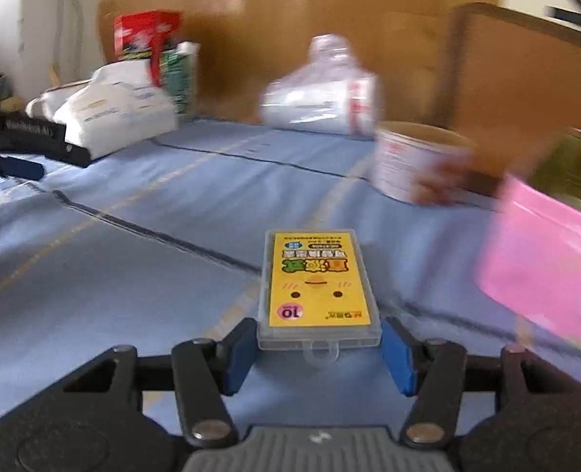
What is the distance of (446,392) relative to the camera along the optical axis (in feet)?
0.215

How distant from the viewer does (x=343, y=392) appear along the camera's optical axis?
0.444ft

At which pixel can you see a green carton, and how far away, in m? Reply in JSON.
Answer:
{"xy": [179, 74], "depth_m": 0.500}

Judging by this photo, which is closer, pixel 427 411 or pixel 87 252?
pixel 427 411

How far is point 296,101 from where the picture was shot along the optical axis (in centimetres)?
46.8

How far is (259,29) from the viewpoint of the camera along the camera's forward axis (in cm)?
53.6

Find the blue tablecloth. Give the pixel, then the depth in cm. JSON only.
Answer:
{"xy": [132, 239], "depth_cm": 22.9}

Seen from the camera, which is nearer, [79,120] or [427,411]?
[427,411]

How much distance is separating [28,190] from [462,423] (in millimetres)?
398

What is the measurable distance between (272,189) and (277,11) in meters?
0.388

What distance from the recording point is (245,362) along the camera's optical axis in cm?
10.8

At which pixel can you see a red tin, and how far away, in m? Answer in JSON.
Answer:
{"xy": [145, 33], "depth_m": 0.477}

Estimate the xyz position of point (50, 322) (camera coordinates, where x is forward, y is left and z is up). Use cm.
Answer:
(15.8, 12.9, -4.5)

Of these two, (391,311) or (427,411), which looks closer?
(427,411)

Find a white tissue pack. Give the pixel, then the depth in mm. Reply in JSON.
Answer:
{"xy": [114, 111], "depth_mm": 386}

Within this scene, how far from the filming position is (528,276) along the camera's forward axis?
156 mm

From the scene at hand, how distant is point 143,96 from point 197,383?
0.452m

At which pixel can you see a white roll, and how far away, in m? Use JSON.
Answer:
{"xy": [321, 96], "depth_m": 0.452}

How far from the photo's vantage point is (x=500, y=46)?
0.378 m

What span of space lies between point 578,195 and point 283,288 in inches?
14.45

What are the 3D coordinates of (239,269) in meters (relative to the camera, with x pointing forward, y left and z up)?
(0.206, 0.029, -0.019)

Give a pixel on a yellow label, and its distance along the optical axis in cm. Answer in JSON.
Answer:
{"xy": [318, 291], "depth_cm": 14.9}

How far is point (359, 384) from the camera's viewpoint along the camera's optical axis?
138mm
